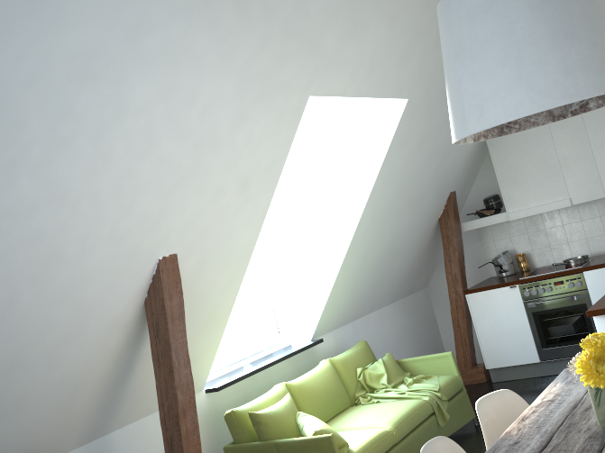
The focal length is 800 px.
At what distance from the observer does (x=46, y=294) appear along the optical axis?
12.0 ft

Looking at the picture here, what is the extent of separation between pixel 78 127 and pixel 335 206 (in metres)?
3.33

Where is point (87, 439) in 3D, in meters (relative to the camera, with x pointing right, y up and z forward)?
(-1.23, -1.22, 4.56)

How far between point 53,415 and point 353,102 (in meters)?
2.78

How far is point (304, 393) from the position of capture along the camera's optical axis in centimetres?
578

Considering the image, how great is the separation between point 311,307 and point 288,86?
259cm

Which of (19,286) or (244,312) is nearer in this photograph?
(19,286)

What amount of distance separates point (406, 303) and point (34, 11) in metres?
6.00

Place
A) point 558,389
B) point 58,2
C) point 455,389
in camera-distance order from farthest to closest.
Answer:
point 455,389
point 558,389
point 58,2

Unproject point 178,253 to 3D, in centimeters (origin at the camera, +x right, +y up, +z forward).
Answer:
(-69, -15, 441)

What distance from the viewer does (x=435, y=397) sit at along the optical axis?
5998 millimetres

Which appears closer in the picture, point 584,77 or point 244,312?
point 584,77

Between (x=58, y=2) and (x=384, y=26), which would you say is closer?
(x=58, y=2)

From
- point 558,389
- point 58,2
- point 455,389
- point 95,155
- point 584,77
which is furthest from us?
point 455,389

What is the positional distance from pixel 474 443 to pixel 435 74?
2.79 m

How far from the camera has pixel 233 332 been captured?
27361 millimetres

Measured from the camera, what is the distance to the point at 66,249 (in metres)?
3.62

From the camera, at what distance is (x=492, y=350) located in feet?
25.3

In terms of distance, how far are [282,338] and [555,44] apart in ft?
14.7

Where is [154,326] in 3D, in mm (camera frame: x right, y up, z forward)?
(-806, -545, 4341)

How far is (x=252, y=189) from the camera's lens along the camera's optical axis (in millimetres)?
4744

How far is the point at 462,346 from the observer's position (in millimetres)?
7990

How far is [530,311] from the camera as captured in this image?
294 inches
